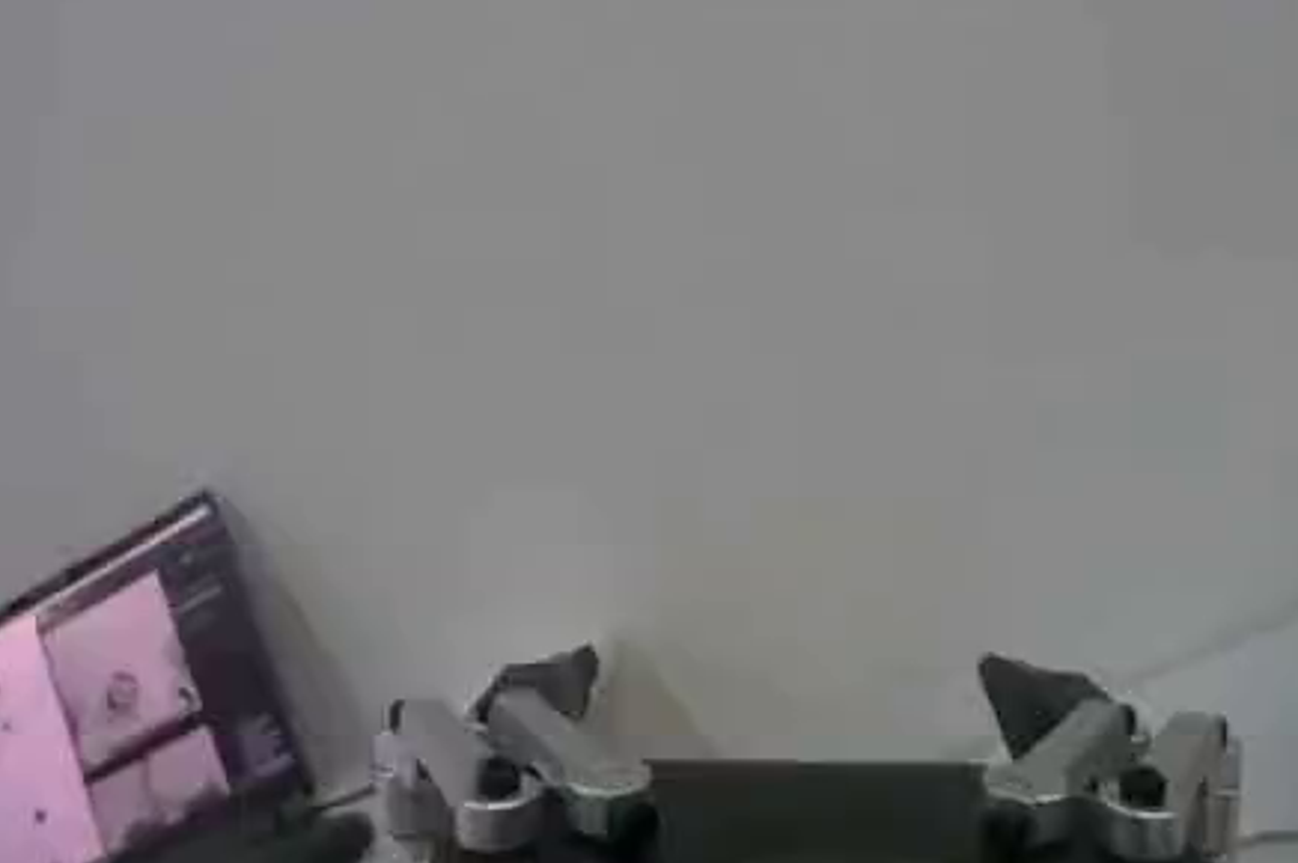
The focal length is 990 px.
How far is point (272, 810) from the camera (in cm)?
75.7
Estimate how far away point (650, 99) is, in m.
0.676
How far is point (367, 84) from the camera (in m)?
0.708
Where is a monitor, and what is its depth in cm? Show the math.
Position in the image: (99, 730)
Opposite edges: (32, 592), (148, 850)
Size in the image = √((148 - 32)² + (850 - 592)²) = 283 px
Physical size ≈ 24.2 cm
Depth = focal length × physical size / size in the image = 990 × 24.2 / 283 = 84.7 cm
